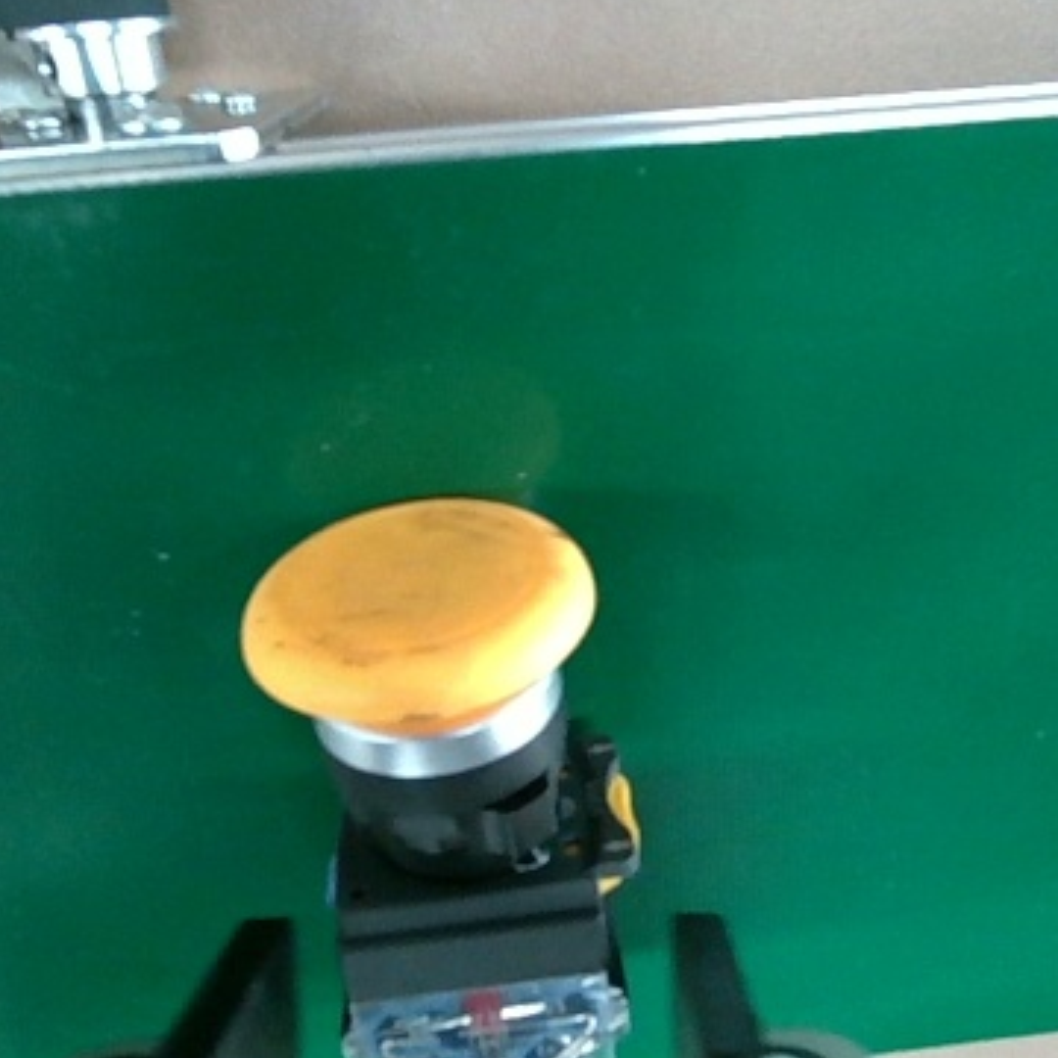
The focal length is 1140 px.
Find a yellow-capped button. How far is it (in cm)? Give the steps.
Location: (412, 612)
Opposite edges: (245, 618), (592, 618)
Size in pixels = 592 - 245 = 347 px
Actual size ≈ 3.9 cm
Depth = focal length × actual size / size in pixels = 1140 × 3.9 / 347 = 12.8 cm
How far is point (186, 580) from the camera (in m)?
0.143
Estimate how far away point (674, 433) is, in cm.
13.8
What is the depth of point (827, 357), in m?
0.136
